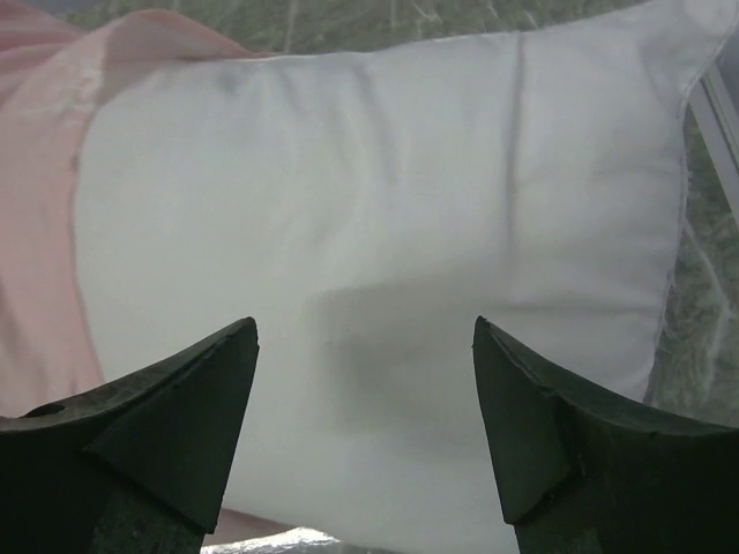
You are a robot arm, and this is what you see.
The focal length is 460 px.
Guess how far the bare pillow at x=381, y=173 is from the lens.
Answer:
The distance from the camera to the bare pillow at x=381, y=173 comes out to 21.0 cm.
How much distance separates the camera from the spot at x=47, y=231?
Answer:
The distance between the lens and the spot at x=47, y=231 is 23.1 cm.
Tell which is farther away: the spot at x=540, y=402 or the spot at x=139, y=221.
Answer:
In terms of distance to the camera, between the spot at x=540, y=402 and the spot at x=139, y=221 the larger belongs to the spot at x=139, y=221.
